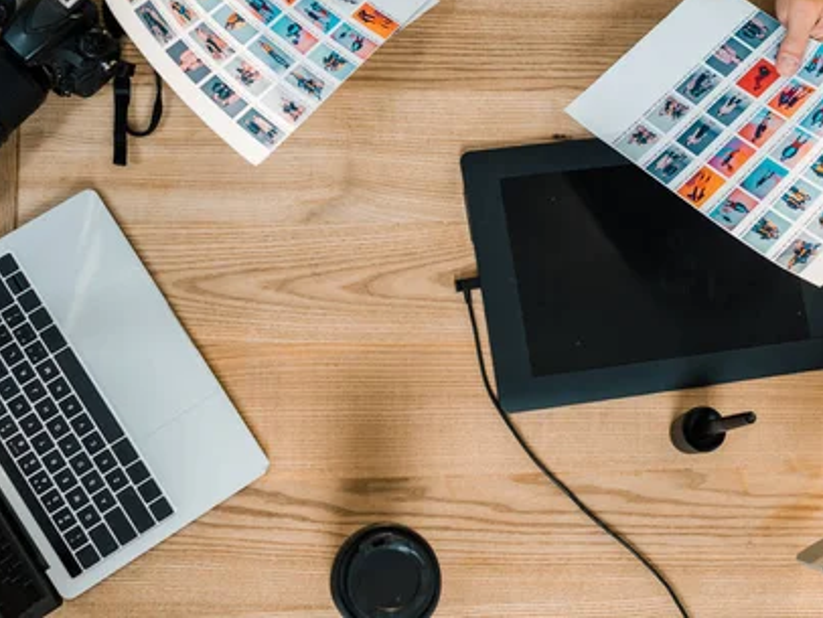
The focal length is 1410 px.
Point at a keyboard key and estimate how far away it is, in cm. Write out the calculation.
Location: (90, 396)
Edge pixels: (61, 351), (116, 440)
Size in the image = √((116 − 61)² + (440 − 351)²) = 105 px
Actual size ≈ 9.0 cm
Depth = focal length × actual size ÷ size in the image = 1410 × 9.0 ÷ 105 = 120.9 cm
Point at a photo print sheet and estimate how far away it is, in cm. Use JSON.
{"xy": [767, 130], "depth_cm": 127.6}
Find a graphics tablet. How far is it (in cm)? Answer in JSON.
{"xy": [633, 286], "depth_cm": 127.7}
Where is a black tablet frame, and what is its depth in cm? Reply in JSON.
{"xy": [653, 375], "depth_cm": 126.9}
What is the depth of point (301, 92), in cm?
124.7
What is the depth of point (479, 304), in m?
1.272
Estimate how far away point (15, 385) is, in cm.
120.9
